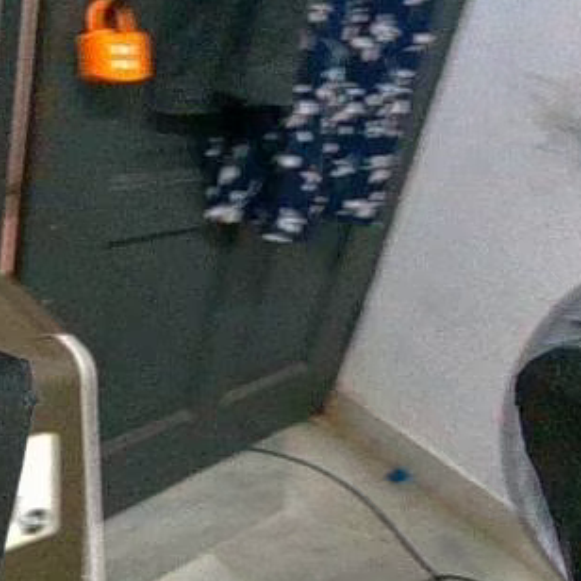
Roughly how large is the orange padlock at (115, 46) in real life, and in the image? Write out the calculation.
Real span: about 7.6 cm
Edge pixels: (115, 6), (115, 82)
Span in pixels = 82 - 6 = 76 px
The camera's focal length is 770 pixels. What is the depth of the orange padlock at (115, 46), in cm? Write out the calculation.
Distance = focal length * real span / span in pixels = 770 * 7.6 / 76 = 77.0 cm
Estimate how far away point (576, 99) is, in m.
1.113
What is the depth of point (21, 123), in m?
0.781
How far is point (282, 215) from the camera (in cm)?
93.0
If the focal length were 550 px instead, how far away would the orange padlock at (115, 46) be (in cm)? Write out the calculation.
Distance = focal length * real span / span in pixels = 550 * 7.6 / 76 = 55.0 cm
